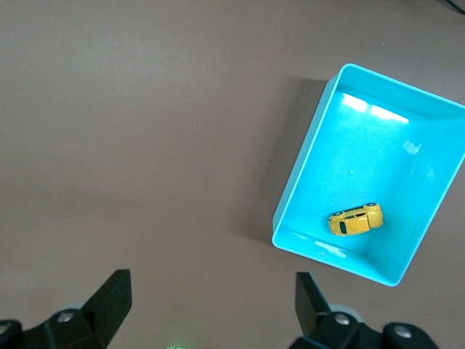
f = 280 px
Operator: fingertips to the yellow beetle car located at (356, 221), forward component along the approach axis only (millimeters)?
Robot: 366 millimeters
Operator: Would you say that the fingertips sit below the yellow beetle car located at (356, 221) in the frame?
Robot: yes
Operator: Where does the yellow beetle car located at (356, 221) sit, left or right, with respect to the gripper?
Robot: right
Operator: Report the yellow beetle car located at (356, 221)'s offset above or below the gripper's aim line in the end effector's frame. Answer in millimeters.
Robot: 71 millimeters down
